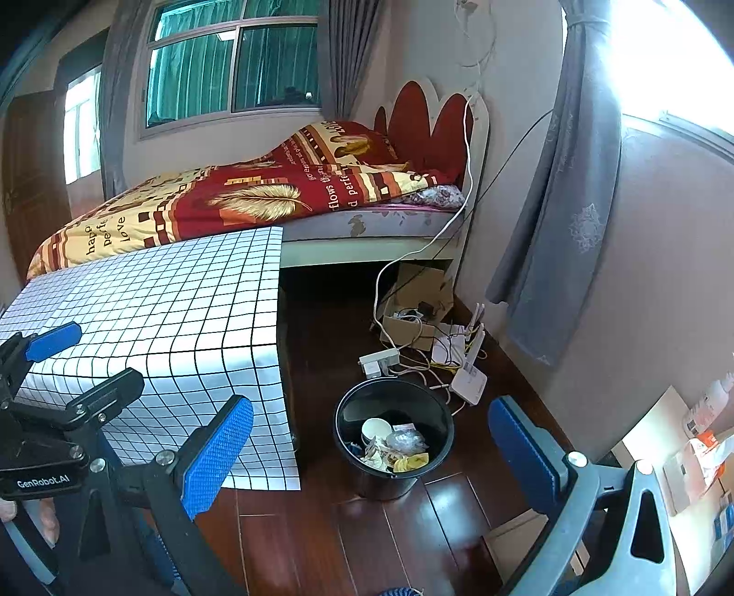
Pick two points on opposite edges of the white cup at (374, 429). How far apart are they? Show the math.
Physical size ≈ 7.3 cm
Opposite edges: (361, 434), (390, 425)
Size in the image = √((390 - 361)² + (434 - 425)²) = 30 px
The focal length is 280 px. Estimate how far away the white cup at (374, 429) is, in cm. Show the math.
Depth = focal length · physical size / size in the image = 280 · 7.3 / 30 = 68.1 cm
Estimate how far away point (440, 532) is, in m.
0.517
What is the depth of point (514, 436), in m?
0.084
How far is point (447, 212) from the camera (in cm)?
98.6
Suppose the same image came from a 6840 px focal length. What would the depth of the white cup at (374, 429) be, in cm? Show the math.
Depth = focal length · physical size / size in the image = 6840 · 7.3 / 30 = 1664.4 cm
